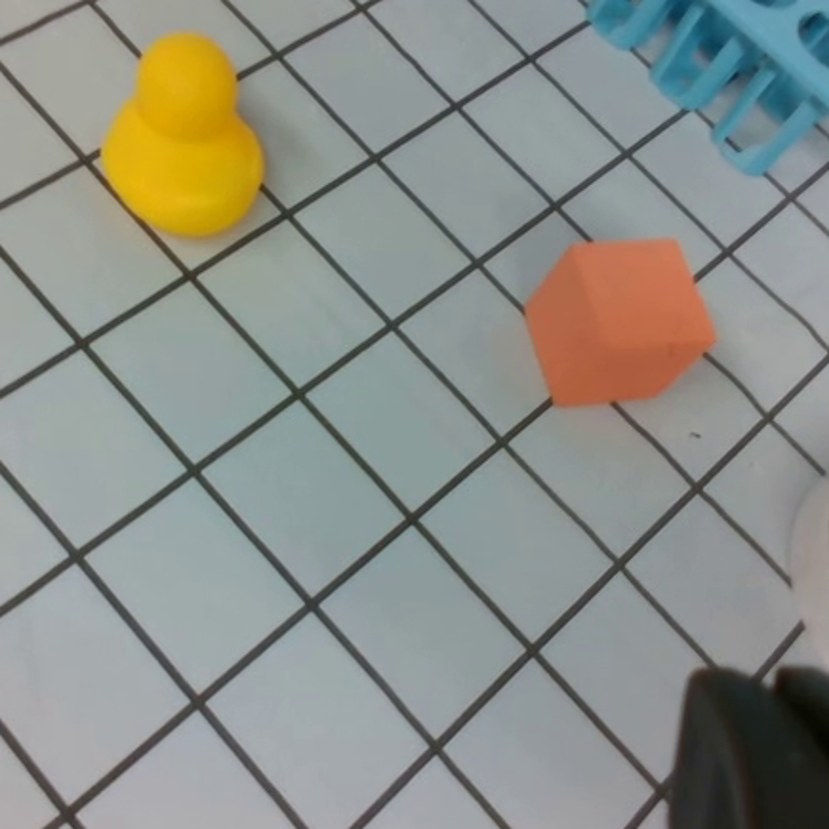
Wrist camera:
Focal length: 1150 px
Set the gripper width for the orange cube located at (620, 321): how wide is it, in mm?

approx. 51 millimetres

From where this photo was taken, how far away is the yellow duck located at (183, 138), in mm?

approx. 336 millimetres

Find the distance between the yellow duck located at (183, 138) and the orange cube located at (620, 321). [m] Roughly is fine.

approx. 0.14 metres

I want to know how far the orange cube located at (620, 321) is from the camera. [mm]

approx. 331 millimetres

